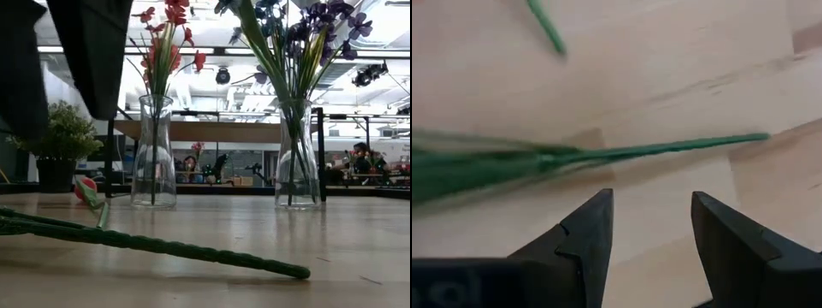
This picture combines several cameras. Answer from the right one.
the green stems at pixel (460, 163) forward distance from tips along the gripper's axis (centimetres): 2.9
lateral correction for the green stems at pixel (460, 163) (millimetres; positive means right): -94
